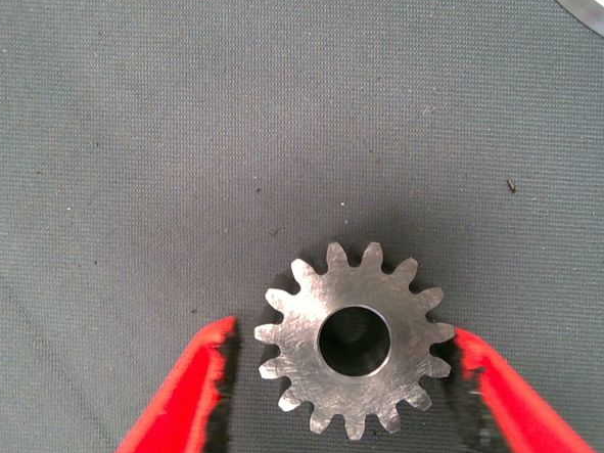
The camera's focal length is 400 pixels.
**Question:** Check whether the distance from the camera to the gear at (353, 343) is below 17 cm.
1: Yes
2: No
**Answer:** 1

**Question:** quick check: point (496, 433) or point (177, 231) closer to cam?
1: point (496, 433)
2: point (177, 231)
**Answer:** 1

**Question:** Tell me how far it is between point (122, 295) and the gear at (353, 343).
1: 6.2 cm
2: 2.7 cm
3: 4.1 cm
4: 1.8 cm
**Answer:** 1

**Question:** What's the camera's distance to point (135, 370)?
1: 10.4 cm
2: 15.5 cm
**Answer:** 1

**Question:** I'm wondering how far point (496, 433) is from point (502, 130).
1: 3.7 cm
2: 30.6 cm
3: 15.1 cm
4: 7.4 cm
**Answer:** 4

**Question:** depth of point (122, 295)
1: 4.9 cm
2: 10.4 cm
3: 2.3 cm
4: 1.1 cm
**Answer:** 2

